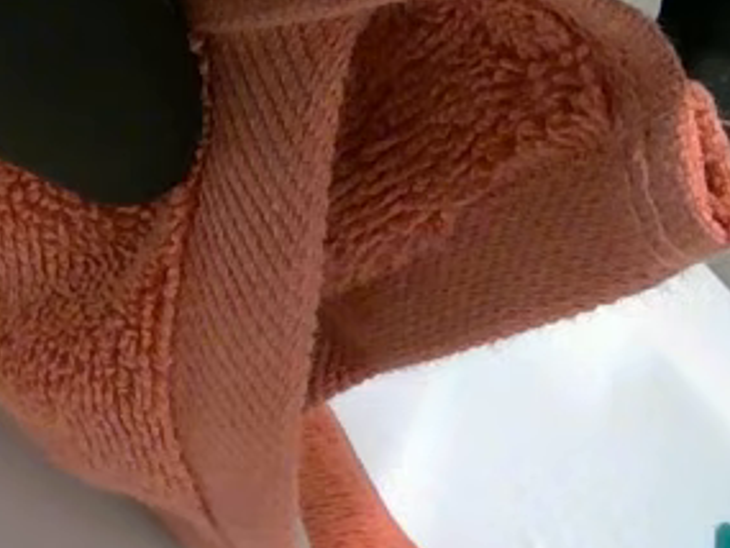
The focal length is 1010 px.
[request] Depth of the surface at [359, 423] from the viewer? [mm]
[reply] 274 millimetres
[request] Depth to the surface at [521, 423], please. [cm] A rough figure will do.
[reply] 33 centimetres
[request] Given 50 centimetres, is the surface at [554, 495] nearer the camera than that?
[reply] yep
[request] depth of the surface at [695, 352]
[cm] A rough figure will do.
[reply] 49 centimetres
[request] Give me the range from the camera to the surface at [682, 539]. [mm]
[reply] 350 millimetres
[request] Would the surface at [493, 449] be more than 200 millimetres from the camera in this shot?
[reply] yep
